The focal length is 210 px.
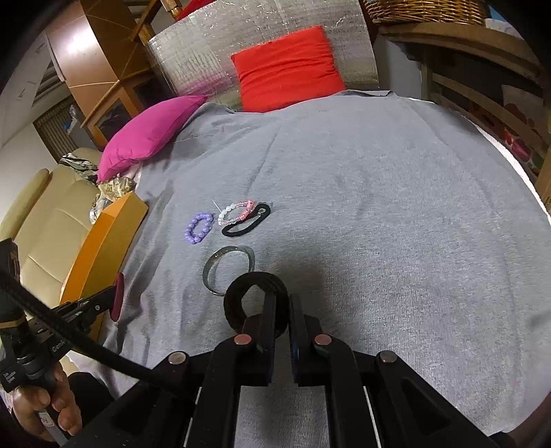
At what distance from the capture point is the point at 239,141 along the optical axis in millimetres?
464

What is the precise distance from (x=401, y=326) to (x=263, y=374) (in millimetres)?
130

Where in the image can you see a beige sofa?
[52,221]

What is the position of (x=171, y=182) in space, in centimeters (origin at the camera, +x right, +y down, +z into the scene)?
(-26.7, -14.8, 45.7)

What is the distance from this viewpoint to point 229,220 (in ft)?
0.901

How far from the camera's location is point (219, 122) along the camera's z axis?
0.565m

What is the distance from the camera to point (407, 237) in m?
0.183

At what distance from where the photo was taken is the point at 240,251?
0.241m

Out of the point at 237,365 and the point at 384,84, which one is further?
the point at 384,84

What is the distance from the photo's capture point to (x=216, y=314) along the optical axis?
202 millimetres

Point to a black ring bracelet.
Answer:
(238, 293)

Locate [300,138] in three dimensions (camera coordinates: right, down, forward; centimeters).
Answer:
(4.0, -20.0, 36.9)

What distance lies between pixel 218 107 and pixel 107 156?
43.1cm

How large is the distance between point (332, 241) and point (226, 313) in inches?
5.01

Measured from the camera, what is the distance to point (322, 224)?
225mm

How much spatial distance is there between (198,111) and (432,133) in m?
0.687

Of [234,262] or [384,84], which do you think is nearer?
[234,262]

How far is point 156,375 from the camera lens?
0.044 meters

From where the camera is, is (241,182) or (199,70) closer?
(241,182)
